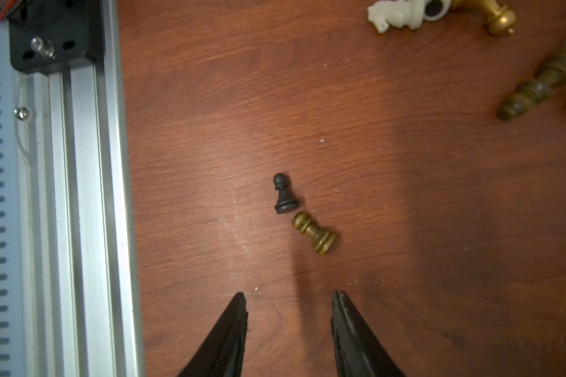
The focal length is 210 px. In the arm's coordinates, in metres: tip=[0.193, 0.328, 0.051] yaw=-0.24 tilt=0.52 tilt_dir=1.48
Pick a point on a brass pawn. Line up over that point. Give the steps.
Brass pawn: at (315, 233)
Going straight down, the gripper lands at: (300, 273)
Gap right in the image ≈ 0.009 m
Gap up in the image ≈ 0.025 m
Image right, in the arm's axes = (cos(yaw), sin(yaw)) = (cos(-0.24), sin(-0.24)) = (0.971, -0.238)
Image up, in the arm's axes = (-sin(yaw), cos(yaw)) = (0.238, 0.971)
Move = gap right × image right + gap up × image up = 0.009 × (0.971, -0.238) + 0.025 × (0.238, 0.971) = (0.015, 0.022) m
Goal = tip + move = (0.193, 0.328) + (0.015, 0.022) = (0.208, 0.350) m
Distance to move = √(0.015² + 0.022²) = 0.027 m
Lined up before moving (within 0.02 m)? 0.027 ≥ 0.02, so no
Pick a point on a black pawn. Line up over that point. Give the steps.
Black pawn: at (284, 194)
Going straight down, the gripper lands at: (300, 273)
Gap right in the image ≈ -0.011 m
Gap up in the image ≈ 0.048 m
Image right, in the arm's axes = (cos(yaw), sin(yaw)) = (cos(-0.24), sin(-0.24)) = (0.971, -0.238)
Image up, in the arm's axes = (-sin(yaw), cos(yaw)) = (0.238, 0.971)
Move = gap right × image right + gap up × image up = -0.011 × (0.971, -0.238) + 0.048 × (0.238, 0.971) = (0.001, 0.049) m
Goal = tip + move = (0.193, 0.328) + (0.001, 0.049) = (0.194, 0.377) m
Distance to move = √(0.001² + 0.049²) = 0.049 m
Lined up before moving (within 0.02 m)? 0.049 ≥ 0.02, so no
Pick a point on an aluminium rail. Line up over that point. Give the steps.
Aluminium rail: at (82, 195)
Going straight down, the gripper lands at: (300, 273)
Gap right in the image ≈ -0.169 m
Gap up in the image ≈ 0.045 m
Image right, in the arm's axes = (cos(yaw), sin(yaw)) = (cos(-0.24), sin(-0.24)) = (0.971, -0.238)
Image up, in the arm's axes = (-sin(yaw), cos(yaw)) = (0.238, 0.971)
Move = gap right × image right + gap up × image up = -0.169 × (0.971, -0.238) + 0.045 × (0.238, 0.971) = (-0.153, 0.084) m
Goal = tip + move = (0.193, 0.328) + (-0.153, 0.084) = (0.040, 0.412) m
Distance to move = √((-0.153)² + 0.084²) = 0.175 m
Lined up before moving (within 0.02 m)? 0.175 ≥ 0.02, so no
